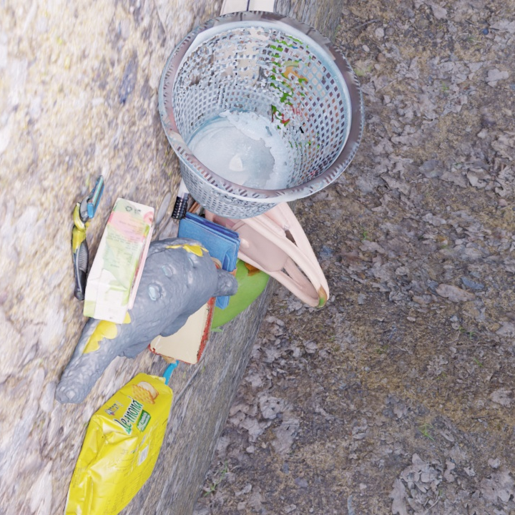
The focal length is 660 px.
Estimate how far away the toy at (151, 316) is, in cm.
76.4
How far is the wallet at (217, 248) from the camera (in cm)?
99.4
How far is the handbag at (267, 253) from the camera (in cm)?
100.6
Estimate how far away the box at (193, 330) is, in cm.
97.0
